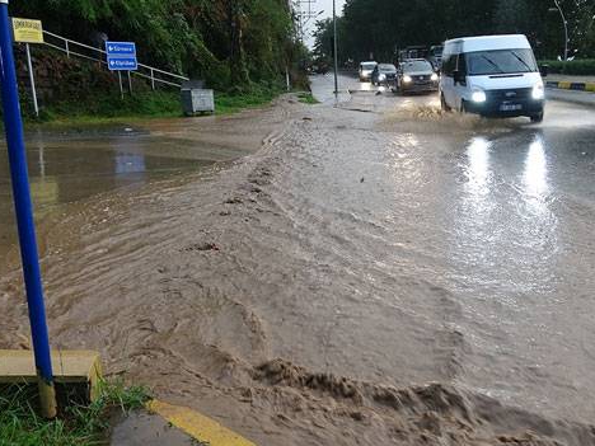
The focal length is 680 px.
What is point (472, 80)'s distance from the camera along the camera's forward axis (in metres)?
15.3

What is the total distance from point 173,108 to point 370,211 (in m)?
15.9

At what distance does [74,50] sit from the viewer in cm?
2214

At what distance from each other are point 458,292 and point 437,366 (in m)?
1.21

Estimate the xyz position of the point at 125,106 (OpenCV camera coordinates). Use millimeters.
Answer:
(-5303, -3609, 21157)

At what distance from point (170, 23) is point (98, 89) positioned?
18.7ft

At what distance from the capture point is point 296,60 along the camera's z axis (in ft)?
149

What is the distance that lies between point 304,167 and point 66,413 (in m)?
7.74

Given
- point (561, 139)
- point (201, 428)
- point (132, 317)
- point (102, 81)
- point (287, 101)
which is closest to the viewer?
point (201, 428)

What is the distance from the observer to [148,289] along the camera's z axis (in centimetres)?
511

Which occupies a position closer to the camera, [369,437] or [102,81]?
[369,437]

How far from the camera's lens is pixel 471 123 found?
15.3 metres

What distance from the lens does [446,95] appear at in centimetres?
1768

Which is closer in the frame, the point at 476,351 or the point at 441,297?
the point at 476,351

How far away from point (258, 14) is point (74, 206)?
988 inches

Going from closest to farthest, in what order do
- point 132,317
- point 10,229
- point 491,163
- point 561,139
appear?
point 132,317 → point 10,229 → point 491,163 → point 561,139

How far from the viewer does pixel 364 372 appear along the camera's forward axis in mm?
3668

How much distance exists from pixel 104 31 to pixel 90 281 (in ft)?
66.9

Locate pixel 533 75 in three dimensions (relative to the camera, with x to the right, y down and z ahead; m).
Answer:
(5.38, -3.37, 15.19)

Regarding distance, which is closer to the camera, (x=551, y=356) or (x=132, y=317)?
(x=551, y=356)

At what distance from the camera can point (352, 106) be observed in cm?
2521

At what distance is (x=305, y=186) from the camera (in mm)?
8897

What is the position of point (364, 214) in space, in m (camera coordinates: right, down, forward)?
(0.72, -0.10, 7.23)
